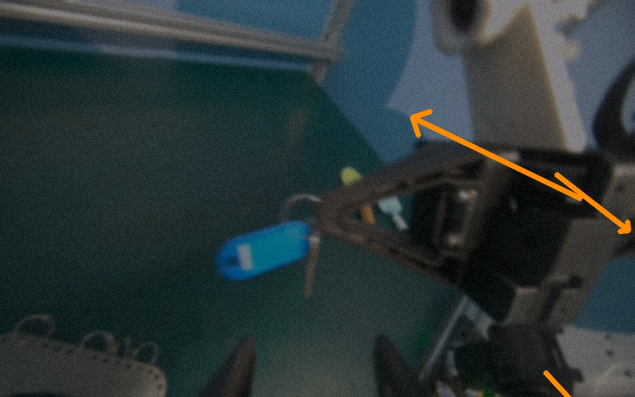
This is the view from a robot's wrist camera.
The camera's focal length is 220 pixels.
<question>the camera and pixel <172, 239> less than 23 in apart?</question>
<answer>Yes</answer>
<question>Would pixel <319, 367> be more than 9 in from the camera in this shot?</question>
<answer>Yes</answer>
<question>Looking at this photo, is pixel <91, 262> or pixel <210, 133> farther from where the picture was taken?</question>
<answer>Pixel <210, 133></answer>
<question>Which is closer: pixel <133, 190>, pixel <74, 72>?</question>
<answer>Pixel <133, 190></answer>
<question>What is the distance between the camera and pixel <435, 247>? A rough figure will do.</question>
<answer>5 in</answer>
